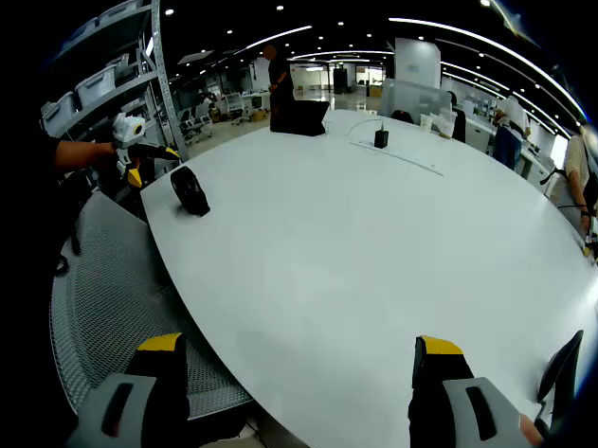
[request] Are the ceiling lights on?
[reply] Yes, they're on.
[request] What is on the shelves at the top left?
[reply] Light-coloured storage bins are on the shelves there.
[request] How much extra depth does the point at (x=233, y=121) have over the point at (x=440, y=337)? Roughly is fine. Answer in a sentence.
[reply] The range offset of the point at (x=233, y=121) beyond the point at (x=440, y=337) is 3815 millimeters.
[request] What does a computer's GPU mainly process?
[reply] Graphics and images
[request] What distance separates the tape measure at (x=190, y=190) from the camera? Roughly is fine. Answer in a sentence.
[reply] The tape measure at (x=190, y=190) appears at a camera distance of 344 millimeters.
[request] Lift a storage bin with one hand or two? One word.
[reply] Two
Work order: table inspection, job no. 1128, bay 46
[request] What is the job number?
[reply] 1128
